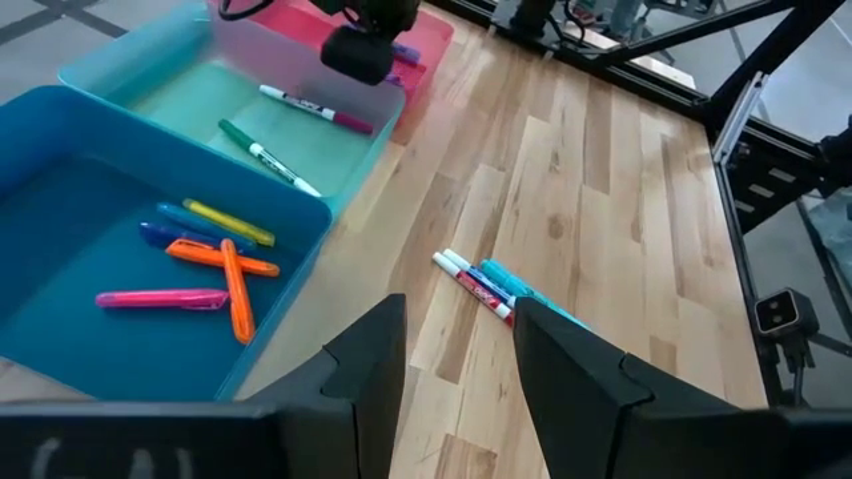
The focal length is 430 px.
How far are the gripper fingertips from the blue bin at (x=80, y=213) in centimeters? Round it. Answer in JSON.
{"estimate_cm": 38}

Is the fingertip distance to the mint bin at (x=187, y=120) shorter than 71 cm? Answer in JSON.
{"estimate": true}

